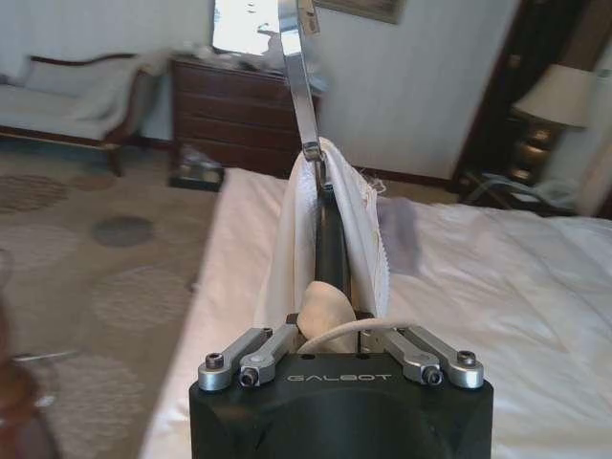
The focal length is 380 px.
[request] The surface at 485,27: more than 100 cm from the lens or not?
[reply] yep
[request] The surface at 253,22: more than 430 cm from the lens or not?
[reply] nope
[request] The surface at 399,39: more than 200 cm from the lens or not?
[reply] yep
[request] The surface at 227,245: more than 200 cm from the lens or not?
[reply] nope
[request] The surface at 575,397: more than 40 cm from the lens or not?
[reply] yep
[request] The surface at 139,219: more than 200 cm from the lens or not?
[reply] yep
